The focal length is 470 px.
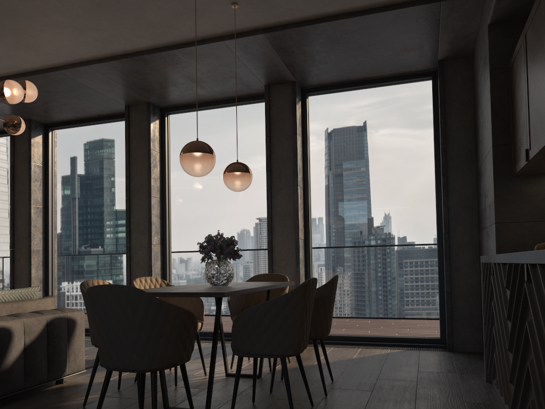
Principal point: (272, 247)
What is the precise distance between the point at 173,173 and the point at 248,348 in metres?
3.96

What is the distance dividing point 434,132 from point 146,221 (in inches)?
141

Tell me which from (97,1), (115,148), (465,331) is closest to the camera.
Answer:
(97,1)

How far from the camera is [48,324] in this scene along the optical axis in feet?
11.5

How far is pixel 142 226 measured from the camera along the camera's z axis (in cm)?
598

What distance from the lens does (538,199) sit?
11.6 ft

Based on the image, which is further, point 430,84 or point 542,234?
point 430,84

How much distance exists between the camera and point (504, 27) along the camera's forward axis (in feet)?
11.9

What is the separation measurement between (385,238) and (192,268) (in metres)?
2.44

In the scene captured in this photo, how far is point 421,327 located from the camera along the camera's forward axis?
5.15 meters

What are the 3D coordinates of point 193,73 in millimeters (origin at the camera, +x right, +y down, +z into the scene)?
(-857, -1889, 5094)

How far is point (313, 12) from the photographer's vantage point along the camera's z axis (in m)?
4.00

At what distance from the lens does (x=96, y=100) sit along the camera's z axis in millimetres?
5862

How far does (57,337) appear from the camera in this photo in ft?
11.7

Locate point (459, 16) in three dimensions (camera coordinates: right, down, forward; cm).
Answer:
(160, -198, 402)

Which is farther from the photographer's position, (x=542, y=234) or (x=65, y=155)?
(x=65, y=155)

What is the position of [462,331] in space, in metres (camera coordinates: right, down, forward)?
(1.93, 0.85, 4.77)

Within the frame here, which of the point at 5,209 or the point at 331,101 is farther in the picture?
the point at 5,209

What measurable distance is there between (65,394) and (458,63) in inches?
187

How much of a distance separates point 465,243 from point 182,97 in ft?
12.2

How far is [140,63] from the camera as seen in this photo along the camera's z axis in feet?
15.8

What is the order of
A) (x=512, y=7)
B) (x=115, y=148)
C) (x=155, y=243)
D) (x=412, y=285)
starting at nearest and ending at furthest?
(x=512, y=7), (x=412, y=285), (x=155, y=243), (x=115, y=148)

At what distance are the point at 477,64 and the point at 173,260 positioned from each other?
4108mm
